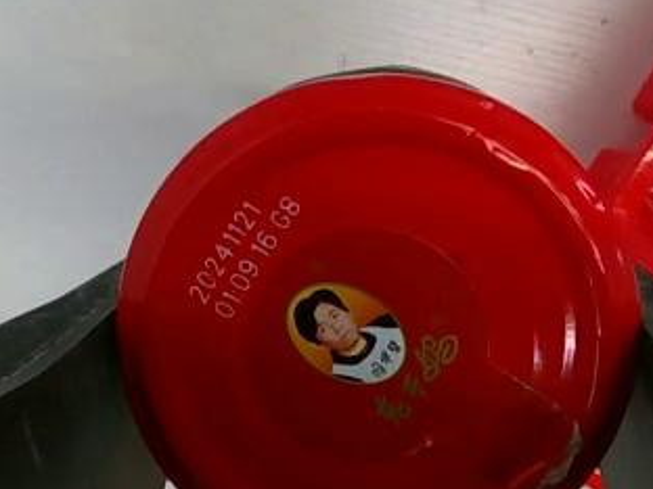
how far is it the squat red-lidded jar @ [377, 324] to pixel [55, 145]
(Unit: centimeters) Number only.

27.9

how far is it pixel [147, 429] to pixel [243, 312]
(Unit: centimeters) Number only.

2.1

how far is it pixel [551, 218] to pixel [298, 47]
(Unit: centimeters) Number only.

25.8

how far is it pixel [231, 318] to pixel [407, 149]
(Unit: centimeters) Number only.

3.0

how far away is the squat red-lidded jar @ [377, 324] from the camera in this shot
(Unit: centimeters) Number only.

10.3

